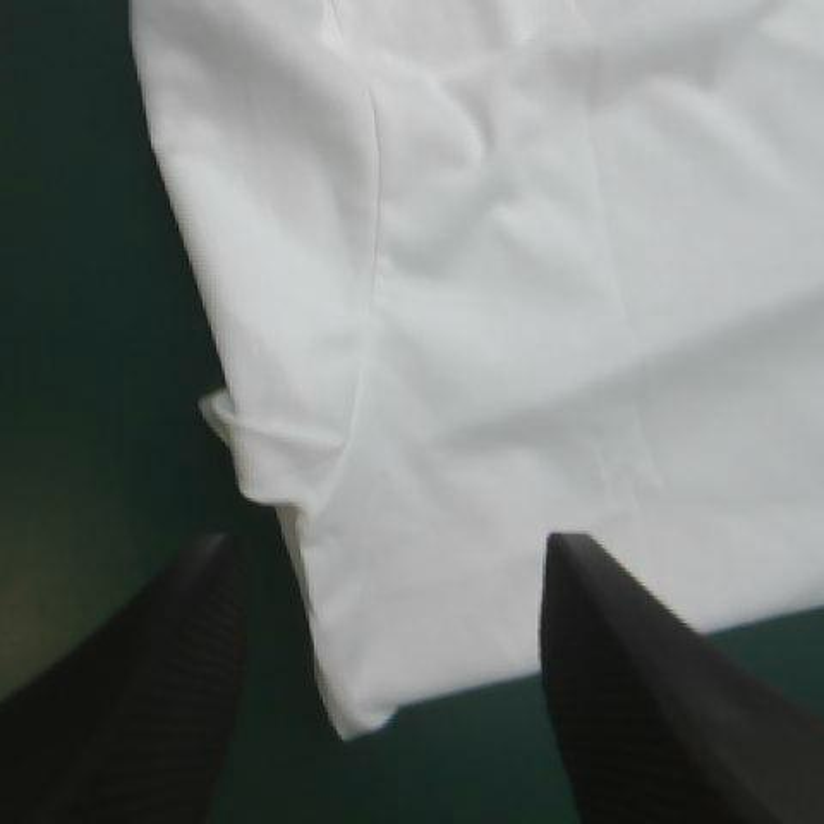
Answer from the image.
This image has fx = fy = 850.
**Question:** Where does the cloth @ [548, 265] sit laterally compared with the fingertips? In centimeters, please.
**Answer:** Estimate: 5.4 cm right.

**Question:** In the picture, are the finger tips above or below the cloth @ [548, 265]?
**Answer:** The finger tips appear below the cloth @ [548, 265] in the picture.

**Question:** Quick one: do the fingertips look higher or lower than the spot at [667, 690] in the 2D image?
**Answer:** The fingertips are higher in the 2D image.

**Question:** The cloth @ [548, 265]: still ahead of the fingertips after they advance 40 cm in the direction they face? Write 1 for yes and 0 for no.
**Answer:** 0

